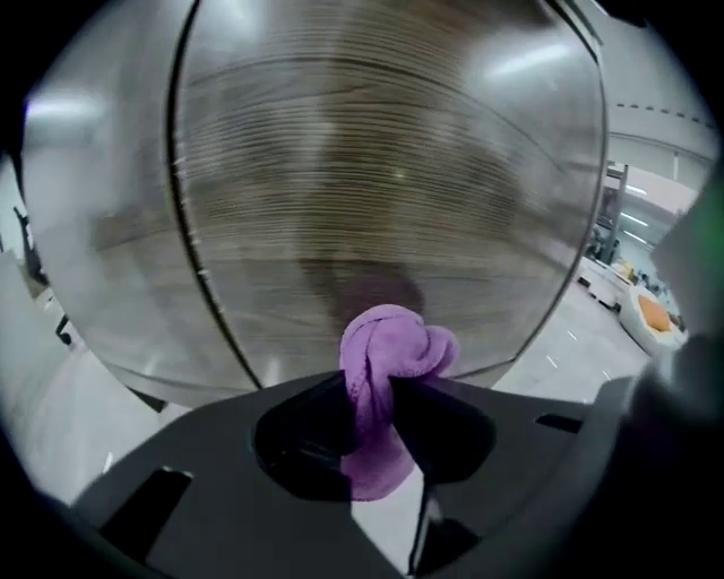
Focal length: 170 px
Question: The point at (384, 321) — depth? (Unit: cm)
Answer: 9.9

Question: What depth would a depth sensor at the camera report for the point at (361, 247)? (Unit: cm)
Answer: 8.7

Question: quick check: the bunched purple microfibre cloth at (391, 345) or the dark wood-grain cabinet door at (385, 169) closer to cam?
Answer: dark wood-grain cabinet door

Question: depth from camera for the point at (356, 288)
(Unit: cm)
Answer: 10.0

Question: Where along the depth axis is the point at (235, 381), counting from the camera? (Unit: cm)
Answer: 13.3

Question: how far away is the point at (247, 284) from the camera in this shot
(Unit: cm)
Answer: 8.6

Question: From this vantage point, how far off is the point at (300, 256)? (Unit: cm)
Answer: 8.4

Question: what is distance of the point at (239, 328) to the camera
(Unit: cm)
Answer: 10.1

